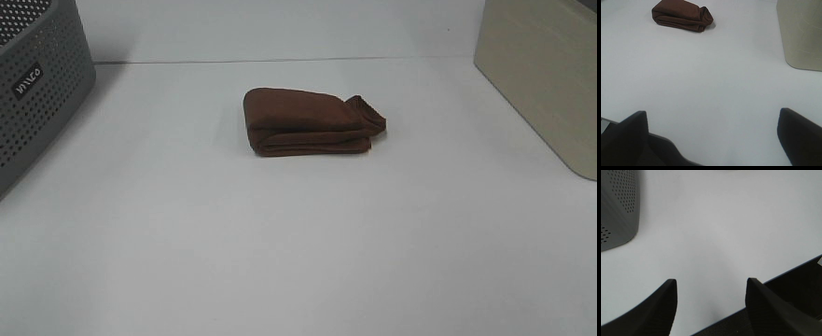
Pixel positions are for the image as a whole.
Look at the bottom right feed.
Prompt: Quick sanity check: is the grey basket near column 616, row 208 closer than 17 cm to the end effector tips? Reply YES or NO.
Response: NO

